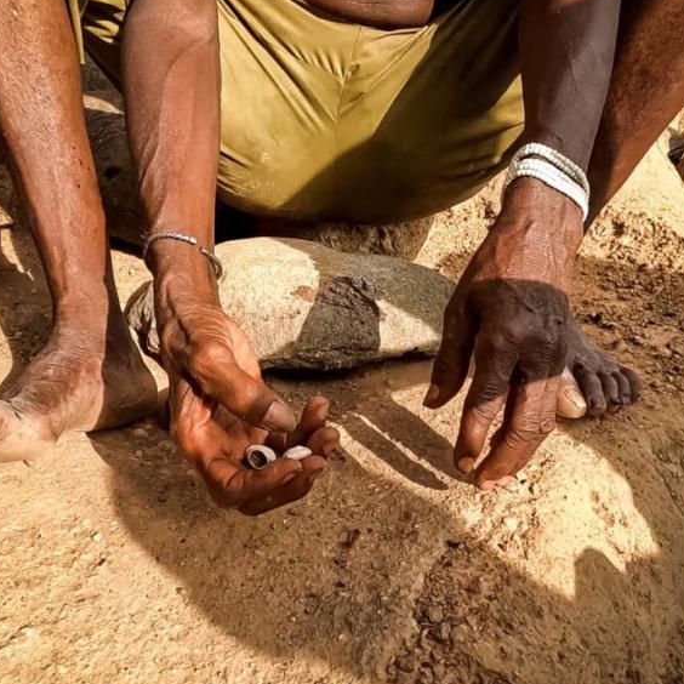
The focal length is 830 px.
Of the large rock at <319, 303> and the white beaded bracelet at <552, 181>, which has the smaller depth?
The white beaded bracelet sits closer.
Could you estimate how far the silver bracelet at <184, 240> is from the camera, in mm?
Looks like 628 millimeters.
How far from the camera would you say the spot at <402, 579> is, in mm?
556 millimeters from the camera.
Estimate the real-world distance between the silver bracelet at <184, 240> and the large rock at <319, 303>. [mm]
Looks like 181 millimeters.
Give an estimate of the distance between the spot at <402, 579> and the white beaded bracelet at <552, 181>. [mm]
approx 295 millimeters
